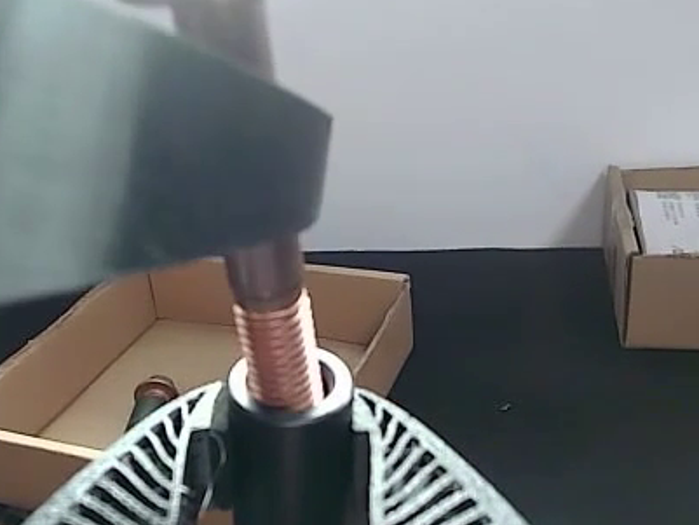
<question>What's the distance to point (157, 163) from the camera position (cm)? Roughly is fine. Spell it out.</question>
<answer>seven centimetres</answer>
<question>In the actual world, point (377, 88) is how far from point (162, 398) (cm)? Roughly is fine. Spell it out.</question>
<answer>twenty-two centimetres</answer>
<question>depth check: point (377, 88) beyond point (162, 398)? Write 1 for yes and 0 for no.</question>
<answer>1</answer>
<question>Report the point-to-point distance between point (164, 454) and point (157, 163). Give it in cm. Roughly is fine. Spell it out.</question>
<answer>six centimetres</answer>
